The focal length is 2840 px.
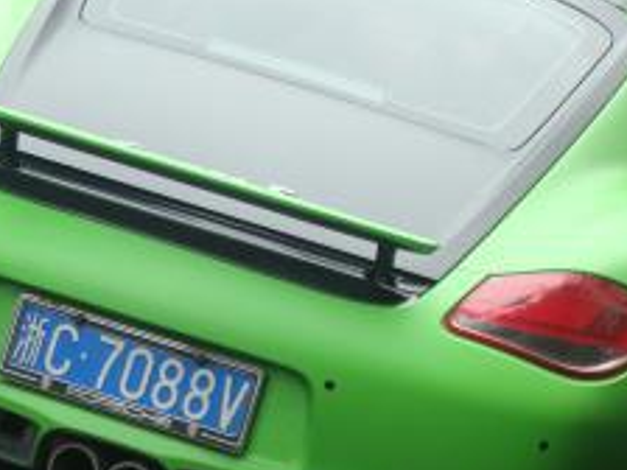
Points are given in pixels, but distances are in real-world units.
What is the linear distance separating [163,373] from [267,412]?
0.64ft

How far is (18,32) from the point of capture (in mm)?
5684

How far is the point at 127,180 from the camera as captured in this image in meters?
5.09

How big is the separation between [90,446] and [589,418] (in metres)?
0.89

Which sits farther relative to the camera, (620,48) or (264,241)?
(620,48)

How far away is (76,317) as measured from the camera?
5.04 meters

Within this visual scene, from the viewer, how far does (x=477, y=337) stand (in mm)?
5002

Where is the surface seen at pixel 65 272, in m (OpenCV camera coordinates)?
(-0.44, 0.07, 5.02)

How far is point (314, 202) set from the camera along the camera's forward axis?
5082mm

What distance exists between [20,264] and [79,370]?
8.5 inches

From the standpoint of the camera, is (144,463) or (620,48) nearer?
(144,463)

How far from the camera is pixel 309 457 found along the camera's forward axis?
4979 mm

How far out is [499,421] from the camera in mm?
4974

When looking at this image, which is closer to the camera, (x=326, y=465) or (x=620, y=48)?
(x=326, y=465)

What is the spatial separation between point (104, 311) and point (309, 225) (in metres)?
0.39

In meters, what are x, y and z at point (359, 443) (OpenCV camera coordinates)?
(0.08, 0.37, 4.97)

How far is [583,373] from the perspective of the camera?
5060 mm

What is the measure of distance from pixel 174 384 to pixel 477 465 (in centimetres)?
55

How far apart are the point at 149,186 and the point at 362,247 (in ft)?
1.32

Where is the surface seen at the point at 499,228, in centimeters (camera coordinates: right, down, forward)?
(34, -1, 524)

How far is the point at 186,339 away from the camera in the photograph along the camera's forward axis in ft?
16.3
